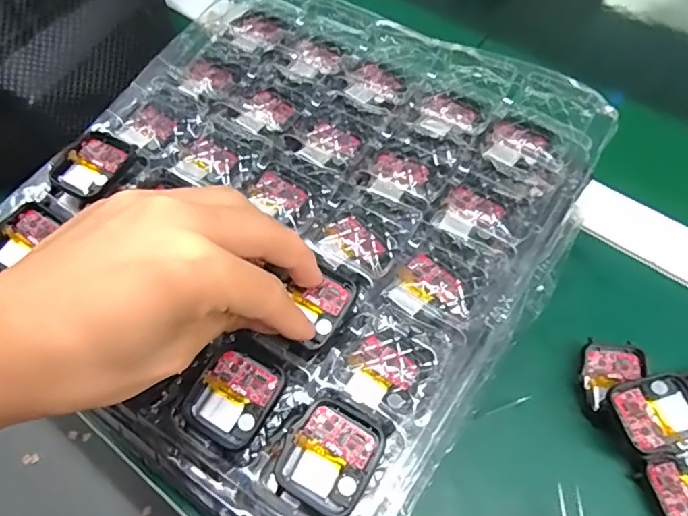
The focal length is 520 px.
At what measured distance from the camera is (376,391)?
0.818 feet

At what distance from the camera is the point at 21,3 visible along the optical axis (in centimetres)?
35.7

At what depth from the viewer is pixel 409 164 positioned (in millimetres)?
310

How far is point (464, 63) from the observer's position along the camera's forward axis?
0.341 metres

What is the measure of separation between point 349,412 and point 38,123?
309mm

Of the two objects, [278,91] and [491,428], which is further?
[278,91]

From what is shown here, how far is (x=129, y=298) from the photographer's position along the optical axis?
0.172 meters

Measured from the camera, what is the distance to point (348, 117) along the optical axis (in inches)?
12.82

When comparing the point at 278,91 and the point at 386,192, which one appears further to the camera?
the point at 278,91

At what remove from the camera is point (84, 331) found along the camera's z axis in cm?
16.9

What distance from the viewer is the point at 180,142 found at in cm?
31.1

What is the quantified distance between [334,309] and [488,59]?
19.1 centimetres

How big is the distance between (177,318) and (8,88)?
268 mm

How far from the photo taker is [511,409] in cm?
30.9

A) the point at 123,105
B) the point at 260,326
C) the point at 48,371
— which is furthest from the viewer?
the point at 123,105

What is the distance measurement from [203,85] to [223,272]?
0.198 metres

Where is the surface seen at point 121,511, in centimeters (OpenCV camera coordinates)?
(-39.7, 45.2, 88.2)

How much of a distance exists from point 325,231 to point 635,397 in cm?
18.6

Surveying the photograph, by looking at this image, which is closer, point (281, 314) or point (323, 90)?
point (281, 314)

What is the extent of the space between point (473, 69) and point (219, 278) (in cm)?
23.2

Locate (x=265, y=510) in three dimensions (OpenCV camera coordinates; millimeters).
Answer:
(-35, 113, 227)

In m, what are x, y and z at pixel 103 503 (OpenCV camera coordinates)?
(-0.432, 0.441, 0.887)

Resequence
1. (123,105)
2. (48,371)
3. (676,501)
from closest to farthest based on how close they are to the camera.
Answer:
(48,371) → (676,501) → (123,105)
